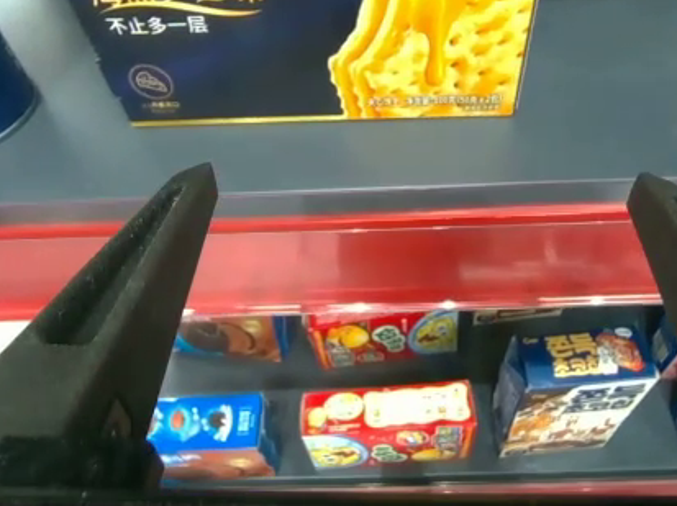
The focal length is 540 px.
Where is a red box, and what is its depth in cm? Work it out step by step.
Pixel: (407, 423)
Edges: (302, 431), (475, 418)
Span in the image = sqrt((475 - 302)**2 + (431 - 418)**2) = 173 px
Real span ~ 14.5 cm
Depth = focal length * real span / span in the image = 540 * 14.5 / 173 = 45.3 cm
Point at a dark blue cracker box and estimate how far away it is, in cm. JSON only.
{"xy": [579, 375], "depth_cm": 40.6}
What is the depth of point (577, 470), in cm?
50.1
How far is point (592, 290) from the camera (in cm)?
20.1
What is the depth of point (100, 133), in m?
0.219
